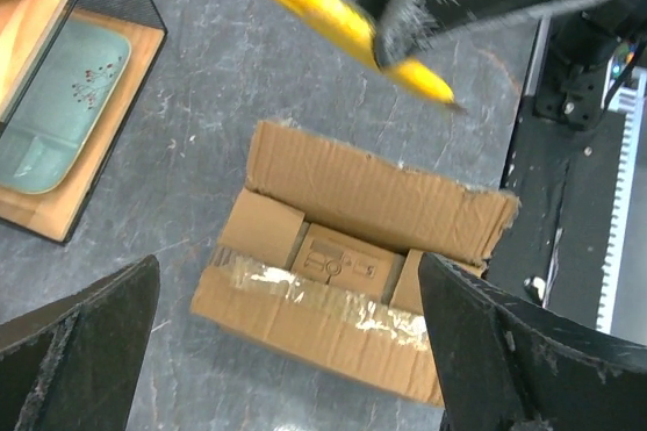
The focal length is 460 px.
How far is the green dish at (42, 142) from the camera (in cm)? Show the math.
True span ~ 21.6 cm
Edges: (15, 189), (105, 29)
Span in the image = sqrt((105 - 15)**2 + (189 - 29)**2) = 184 px
Depth = focal length * true span / span in the image = 460 * 21.6 / 184 = 54.0 cm
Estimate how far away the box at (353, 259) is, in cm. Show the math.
True span ~ 15.7 cm
Edges: (314, 364), (389, 163)
Span in the image = sqrt((389 - 314)**2 + (364 - 163)**2) = 215 px
Depth = focal length * true span / span in the image = 460 * 15.7 / 215 = 33.6 cm
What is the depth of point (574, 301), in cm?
45.9
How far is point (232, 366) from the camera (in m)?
0.463
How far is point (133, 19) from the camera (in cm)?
57.5
